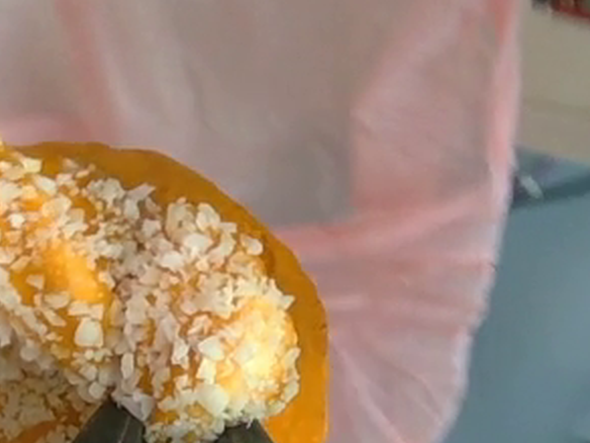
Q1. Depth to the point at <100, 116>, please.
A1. 323 millimeters

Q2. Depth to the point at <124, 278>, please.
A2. 123 millimeters

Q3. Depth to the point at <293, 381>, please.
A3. 131 millimeters

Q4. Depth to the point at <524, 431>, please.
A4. 687 millimeters

